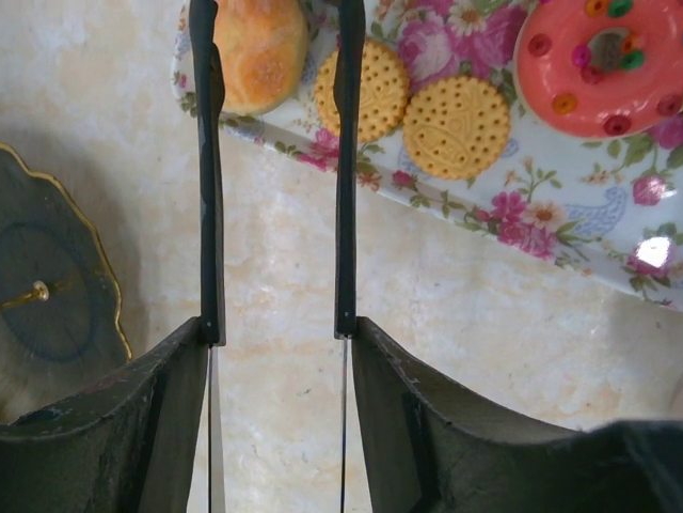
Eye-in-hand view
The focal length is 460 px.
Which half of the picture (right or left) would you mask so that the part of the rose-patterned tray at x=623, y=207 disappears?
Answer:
right
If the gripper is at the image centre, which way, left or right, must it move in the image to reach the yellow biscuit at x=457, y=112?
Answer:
right
